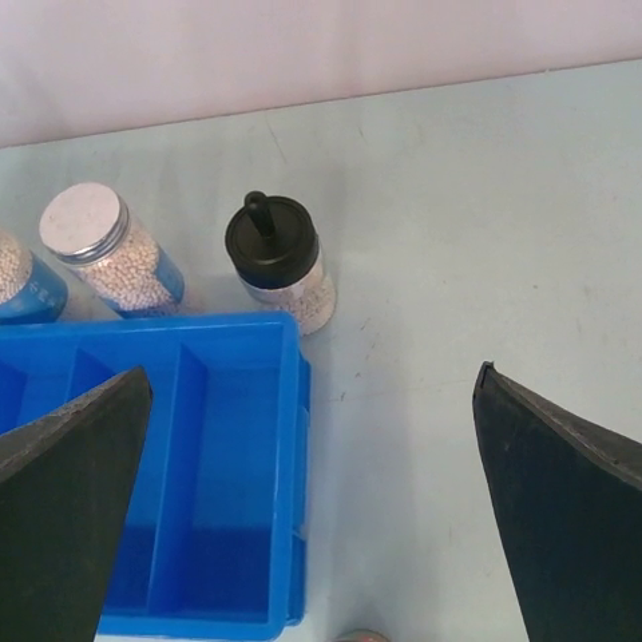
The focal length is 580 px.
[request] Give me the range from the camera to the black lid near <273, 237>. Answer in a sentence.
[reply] Along the camera's viewing axis, the black lid near <273, 237> is 382 mm out.
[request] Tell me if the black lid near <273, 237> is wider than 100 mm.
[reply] no
